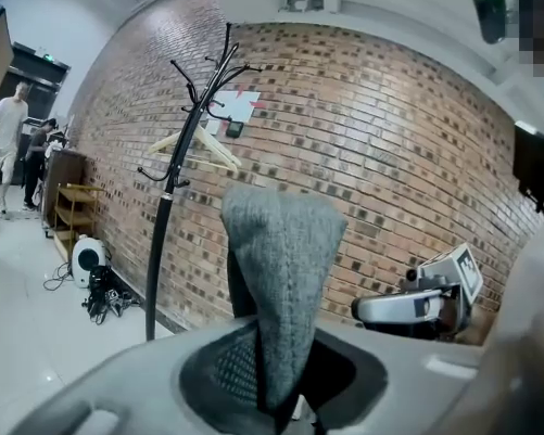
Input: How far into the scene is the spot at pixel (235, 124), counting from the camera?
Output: Roughly 0.867 metres from the viewpoint.
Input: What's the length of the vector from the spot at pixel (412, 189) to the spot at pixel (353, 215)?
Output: Close to 0.339 metres.
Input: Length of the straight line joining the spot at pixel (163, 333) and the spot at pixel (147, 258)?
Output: The distance is about 0.563 metres.
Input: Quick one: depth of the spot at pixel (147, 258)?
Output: Depth: 1.010 metres.
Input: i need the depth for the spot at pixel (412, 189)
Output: Maybe 0.655 metres.
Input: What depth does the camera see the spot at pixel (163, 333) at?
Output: 0.891 metres, roughly.
